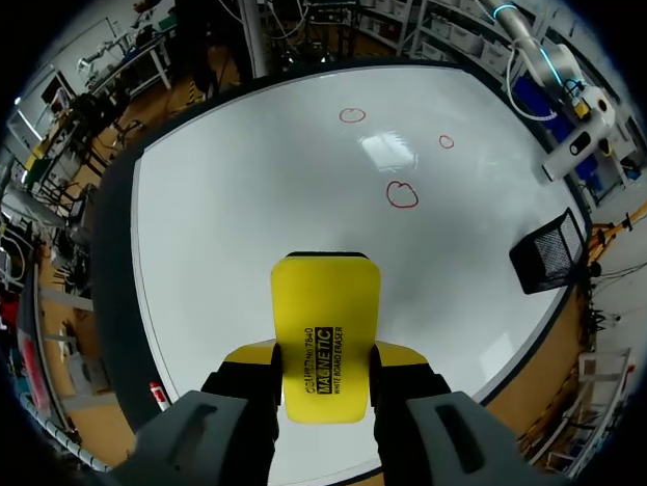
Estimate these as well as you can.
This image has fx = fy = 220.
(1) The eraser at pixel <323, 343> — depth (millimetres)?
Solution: 91 mm.
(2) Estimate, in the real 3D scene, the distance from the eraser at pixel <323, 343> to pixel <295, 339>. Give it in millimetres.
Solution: 13 mm.
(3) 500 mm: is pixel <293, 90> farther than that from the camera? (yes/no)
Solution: No.
